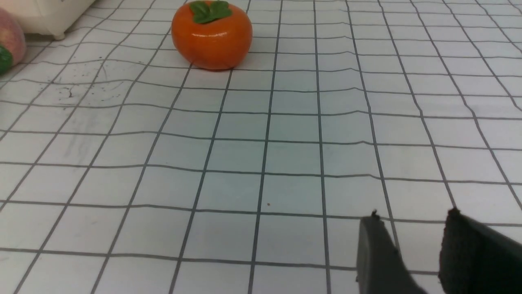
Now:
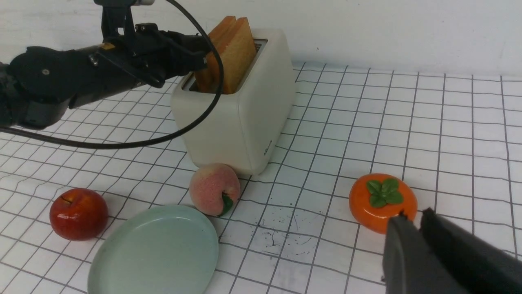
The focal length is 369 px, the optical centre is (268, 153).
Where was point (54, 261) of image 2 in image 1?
out of view
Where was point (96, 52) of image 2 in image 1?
moved
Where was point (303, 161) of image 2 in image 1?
[124, 26]
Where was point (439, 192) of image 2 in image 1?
[280, 38]
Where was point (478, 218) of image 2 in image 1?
[322, 51]
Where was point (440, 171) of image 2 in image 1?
[282, 24]
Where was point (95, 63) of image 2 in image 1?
moved
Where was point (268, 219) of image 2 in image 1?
[67, 75]
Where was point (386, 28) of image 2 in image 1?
out of view
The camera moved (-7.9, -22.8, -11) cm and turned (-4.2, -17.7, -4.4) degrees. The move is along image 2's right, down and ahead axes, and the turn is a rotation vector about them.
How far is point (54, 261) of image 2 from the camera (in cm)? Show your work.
Same point in image 1: out of view, so can't triangulate
Depth ≈ 57.3 cm
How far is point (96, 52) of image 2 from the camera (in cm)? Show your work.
Same point in image 1: it moved, so can't triangulate
Depth ≈ 40.2 cm
